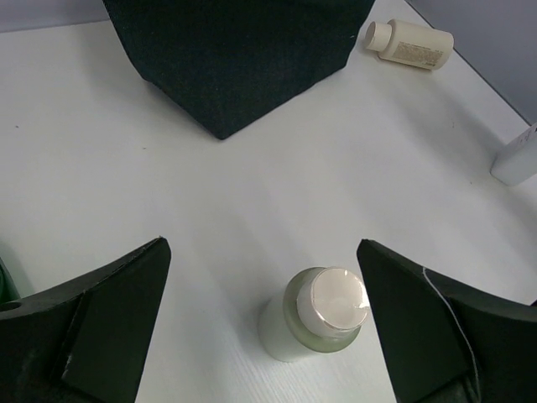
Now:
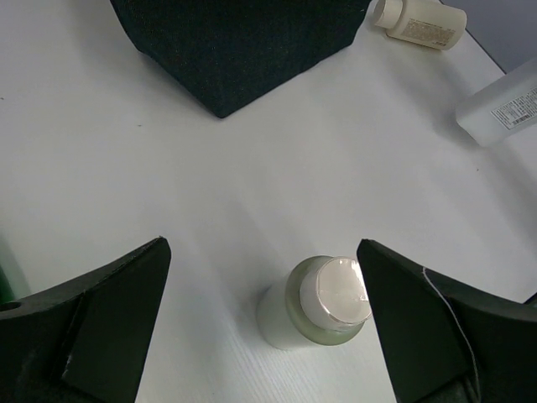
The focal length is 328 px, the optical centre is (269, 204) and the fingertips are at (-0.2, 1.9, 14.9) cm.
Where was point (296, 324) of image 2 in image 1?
[295, 333]
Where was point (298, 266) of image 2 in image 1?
[295, 277]
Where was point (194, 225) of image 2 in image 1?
[194, 237]
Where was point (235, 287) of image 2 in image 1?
[235, 299]
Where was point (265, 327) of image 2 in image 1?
[267, 339]
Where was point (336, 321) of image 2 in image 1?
[332, 328]
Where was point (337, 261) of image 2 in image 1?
[331, 271]
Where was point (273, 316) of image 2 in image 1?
[273, 328]
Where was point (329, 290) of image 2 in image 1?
[324, 298]
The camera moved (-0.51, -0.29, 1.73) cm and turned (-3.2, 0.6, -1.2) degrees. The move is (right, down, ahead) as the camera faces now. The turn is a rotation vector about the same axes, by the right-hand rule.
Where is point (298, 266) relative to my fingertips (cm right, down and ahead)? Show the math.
In image 1: (295, 277)
Lens distortion: small
Without the rotation = (295, 277) rotated by (3.2, -0.6, 1.2) degrees = (290, 258)
Shift in x = 290 - 298 = -8 px, too small to triangulate
Estimated depth: about 26.0 cm
Right of the camera = (x - centre x) * depth / focal length = (298 - 269) * 26.0 / 328 = 2.3 cm
Down from the camera = (y - centre y) * depth / focal length = (266 - 204) * 26.0 / 328 = 4.9 cm
From the fingertips = (right, down, depth) - fingertips = (2.3, 4.9, 26.0) - (-0.2, 1.9, 14.9) = (2.5, 3.0, 11.1) cm
Between the fingers? no
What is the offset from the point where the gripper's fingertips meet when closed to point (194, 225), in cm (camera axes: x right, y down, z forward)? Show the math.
In image 1: (194, 237)
Lens distortion: small
Without the rotation = (194, 237) rotated by (3.2, -0.6, 1.2) degrees = (190, 217)
Shift in y = 217 - 225 = -8 px, too small to triangulate
Estimated depth: about 38.0 cm
Right of the camera = (x - centre x) * depth / focal length = (194 - 269) * 38.0 / 328 = -8.7 cm
Down from the camera = (y - centre y) * depth / focal length = (225 - 204) * 38.0 / 328 = 2.4 cm
From the fingertips = (right, down, depth) - fingertips = (-8.7, 2.4, 38.0) - (-0.2, 1.9, 14.9) = (-8.5, 0.5, 23.1) cm
Between the fingers? no
